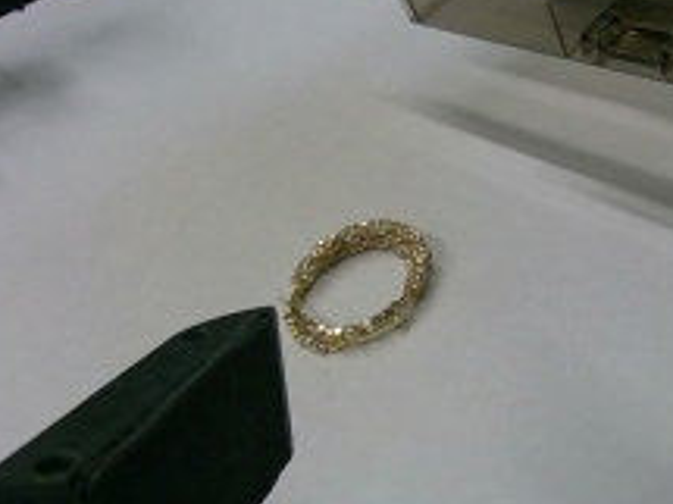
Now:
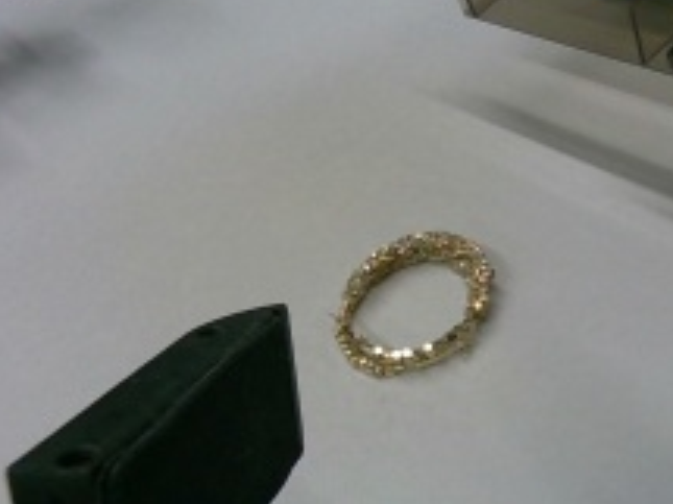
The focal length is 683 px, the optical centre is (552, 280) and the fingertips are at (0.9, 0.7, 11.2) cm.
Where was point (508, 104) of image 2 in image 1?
[456, 105]
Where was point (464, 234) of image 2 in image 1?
[405, 221]
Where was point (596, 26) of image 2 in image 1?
[523, 23]
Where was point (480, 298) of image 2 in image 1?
[417, 278]
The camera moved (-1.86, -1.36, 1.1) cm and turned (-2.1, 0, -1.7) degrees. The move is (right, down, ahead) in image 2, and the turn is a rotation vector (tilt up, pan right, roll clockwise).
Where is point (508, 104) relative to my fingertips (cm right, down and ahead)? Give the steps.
Match in image 1: (456, 105)
Lens distortion: small
With the camera's turn undone = (456, 105) rotated by (2.1, 0, 1.7) degrees = (461, 75)
Shift in x = 461 - 508 = -47 px
Pixels from centre = 461 - 552 = -91 px
Depth = (focal length * move right - pixels from centre * move ahead) / shift = (683 * (-1.86) - (-91) * 1.1) / (-47) = (-1270.38 - (-100.1)) / (-47) = -1170.28 / (-47) = 24.9 cm
Right of the camera = (x - centre x) * depth / focal length = (508 - 552) * 24.9 / 683 = -1.6 cm
Down from the camera = (y - centre y) * depth / focal length = (104 - 280) * 24.9 / 683 = -6.4 cm
From the fingertips = (right, down, depth) - fingertips = (-1.6, -6.4, 24.9) - (0.9, 0.7, 11.2) = (-2.5, -7.1, 13.7) cm
Between the fingers? no
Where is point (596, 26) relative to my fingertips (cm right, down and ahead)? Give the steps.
Match in image 1: (523, 23)
Lens distortion: small
With the camera's turn undone = (523, 23) rotated by (2.1, 0, 1.7) degrees = (531, -7)
Shift in x = 531 - 596 = -65 px
Pixels from centre = 531 - 552 = -21 px
Depth = (focal length * move right - pixels from centre * move ahead) / shift = (683 * (-1.86) - (-21) * 1.1) / (-65) = (-1270.38 - (-23.1)) / (-65) = -1247.28 / (-65) = 19.2 cm
Right of the camera = (x - centre x) * depth / focal length = (596 - 552) * 19.2 / 683 = 1.2 cm
Down from the camera = (y - centre y) * depth / focal length = (26 - 280) * 19.2 / 683 = -7.1 cm
From the fingertips = (right, down, depth) - fingertips = (1.2, -7.1, 19.2) - (0.9, 0.7, 11.2) = (0.3, -7.8, 8.0) cm
Between the fingers? no
